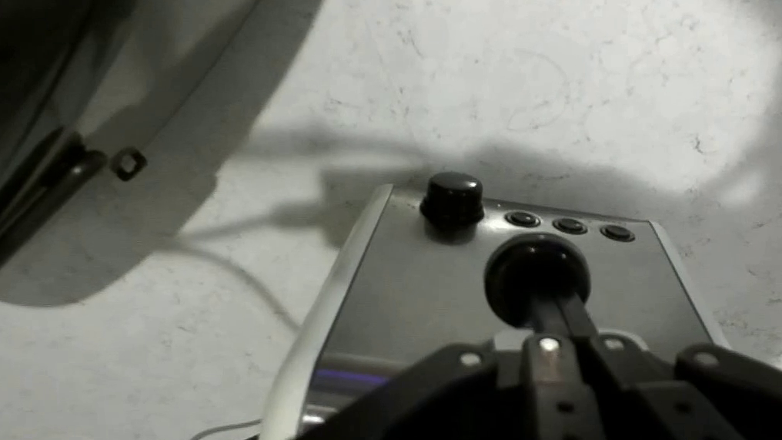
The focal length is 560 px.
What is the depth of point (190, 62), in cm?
23.8
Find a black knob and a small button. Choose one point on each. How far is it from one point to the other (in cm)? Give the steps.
Black knob: at (450, 206), depth ≈ 24.9 cm
Small button: at (577, 228), depth ≈ 25.9 cm
Offset across the image ≈ 5.9 cm
Depth offset = 25.9 − 24.9 = 1.0 cm
Straight-line distance = √(offset across the image² + depth offset²) = √(5.9² + 1.0²) = 6.0 cm
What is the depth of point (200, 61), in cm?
25.2
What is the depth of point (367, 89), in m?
0.285
